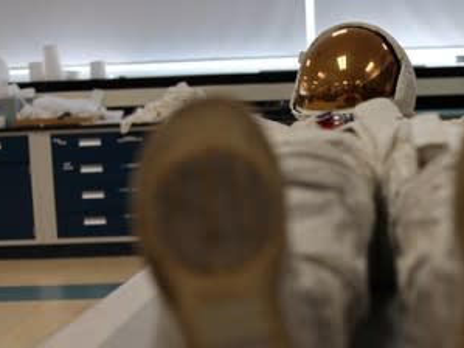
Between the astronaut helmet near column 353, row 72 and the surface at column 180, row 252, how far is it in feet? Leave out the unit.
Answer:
4.7
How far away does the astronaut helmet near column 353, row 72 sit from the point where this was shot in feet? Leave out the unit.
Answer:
12.8
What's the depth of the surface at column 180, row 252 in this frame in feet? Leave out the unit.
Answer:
8.6
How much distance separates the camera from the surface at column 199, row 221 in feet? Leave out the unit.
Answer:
8.6
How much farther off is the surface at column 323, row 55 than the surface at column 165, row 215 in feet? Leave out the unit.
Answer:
4.3
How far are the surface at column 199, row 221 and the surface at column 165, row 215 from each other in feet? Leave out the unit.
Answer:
0.2
